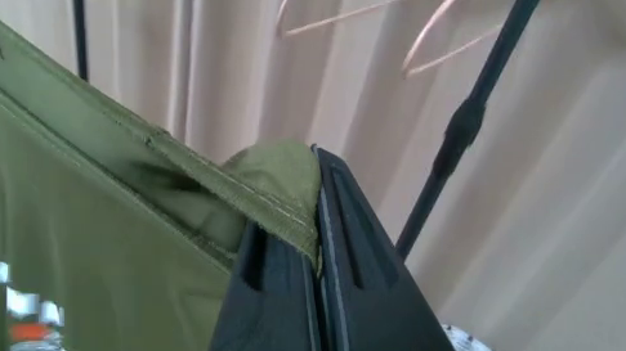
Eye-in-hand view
1. If I'm looking through this camera, how far away is the point at (x=586, y=194), in cm?
68.5 cm
2. depth check: the point at (x=417, y=102) vs the point at (x=454, y=297), which is farther
the point at (x=454, y=297)
3. Estimate the camera's range to the point at (x=339, y=0). Answer in cm.
66.7 cm
